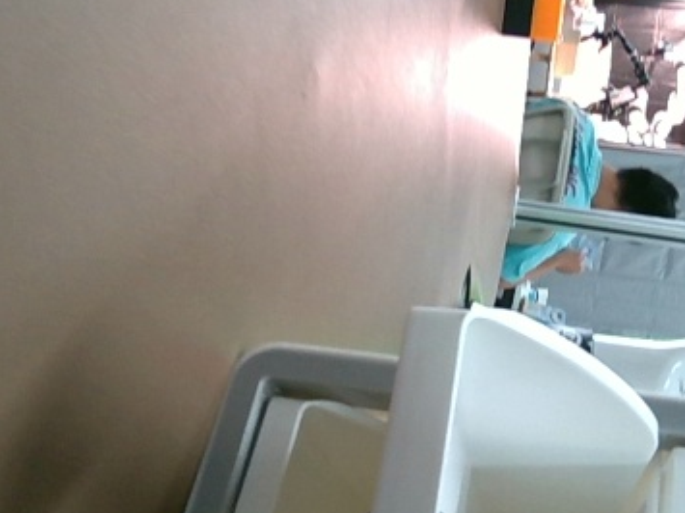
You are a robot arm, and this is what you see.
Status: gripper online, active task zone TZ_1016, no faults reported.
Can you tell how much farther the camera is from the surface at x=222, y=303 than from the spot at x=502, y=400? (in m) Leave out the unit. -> 0.055
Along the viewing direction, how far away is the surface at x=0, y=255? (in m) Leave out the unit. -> 0.150
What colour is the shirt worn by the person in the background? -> The shirt is light blue or turquoise.
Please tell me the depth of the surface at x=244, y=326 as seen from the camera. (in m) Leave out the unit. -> 0.264
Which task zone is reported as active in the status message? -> The active task zone is TZ_1016.
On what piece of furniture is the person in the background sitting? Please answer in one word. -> Chair
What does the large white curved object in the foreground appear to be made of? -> Smooth, rigid plastic
